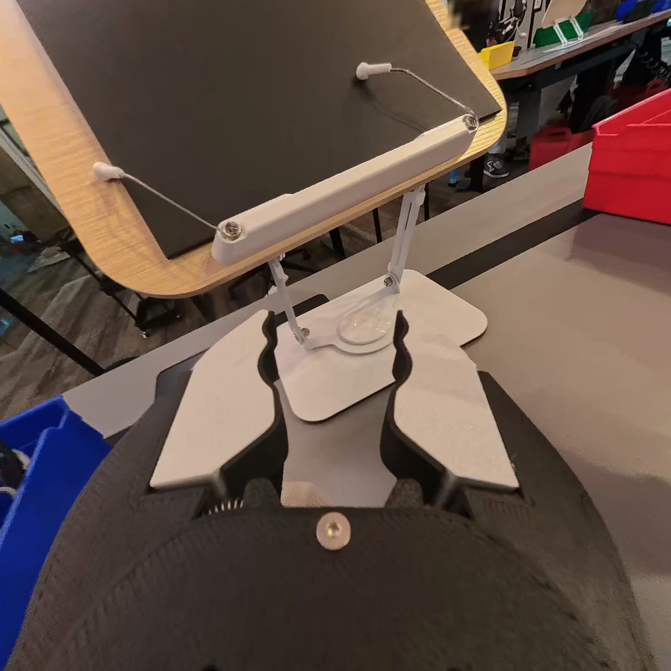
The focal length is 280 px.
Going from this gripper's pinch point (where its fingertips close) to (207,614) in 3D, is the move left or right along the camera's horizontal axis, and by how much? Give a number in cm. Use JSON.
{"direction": "left", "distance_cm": 1.9}

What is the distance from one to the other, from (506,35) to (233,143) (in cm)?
308.6

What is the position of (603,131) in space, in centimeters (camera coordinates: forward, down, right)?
(35.1, -25.4, 33.4)

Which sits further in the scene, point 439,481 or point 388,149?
point 388,149

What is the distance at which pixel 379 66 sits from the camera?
204 mm

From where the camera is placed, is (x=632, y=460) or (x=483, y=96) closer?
(x=632, y=460)

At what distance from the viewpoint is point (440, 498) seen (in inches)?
2.52

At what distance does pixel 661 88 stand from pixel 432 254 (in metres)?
3.372

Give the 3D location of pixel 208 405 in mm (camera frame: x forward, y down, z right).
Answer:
(77, 19, -35)

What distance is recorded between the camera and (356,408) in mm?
264

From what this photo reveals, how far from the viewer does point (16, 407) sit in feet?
5.641

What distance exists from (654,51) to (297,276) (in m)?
3.119

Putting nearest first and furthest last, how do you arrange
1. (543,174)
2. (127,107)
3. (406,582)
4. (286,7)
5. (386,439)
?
(406,582), (386,439), (127,107), (286,7), (543,174)

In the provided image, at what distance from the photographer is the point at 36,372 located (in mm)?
1968

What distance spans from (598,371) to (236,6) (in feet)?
1.309

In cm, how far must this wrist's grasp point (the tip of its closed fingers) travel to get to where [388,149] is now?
14.6

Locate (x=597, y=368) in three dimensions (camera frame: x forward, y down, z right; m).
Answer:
(0.233, 0.028, 0.217)

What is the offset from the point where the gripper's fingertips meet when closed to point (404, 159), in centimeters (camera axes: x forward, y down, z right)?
(4.5, -10.6, 4.6)

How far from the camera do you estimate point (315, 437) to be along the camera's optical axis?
25.4 centimetres

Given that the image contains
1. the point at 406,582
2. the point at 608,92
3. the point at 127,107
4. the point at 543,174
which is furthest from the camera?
the point at 608,92

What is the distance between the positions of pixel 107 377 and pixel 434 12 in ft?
1.840

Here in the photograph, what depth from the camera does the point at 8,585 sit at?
0.457 ft

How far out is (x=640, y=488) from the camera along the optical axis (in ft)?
0.566

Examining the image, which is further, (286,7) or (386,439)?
(286,7)

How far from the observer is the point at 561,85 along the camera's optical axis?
234.6 centimetres

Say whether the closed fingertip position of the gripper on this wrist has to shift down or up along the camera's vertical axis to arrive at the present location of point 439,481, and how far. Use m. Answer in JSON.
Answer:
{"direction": "down", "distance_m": 0.043}

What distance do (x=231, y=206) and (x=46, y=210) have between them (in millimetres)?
6040
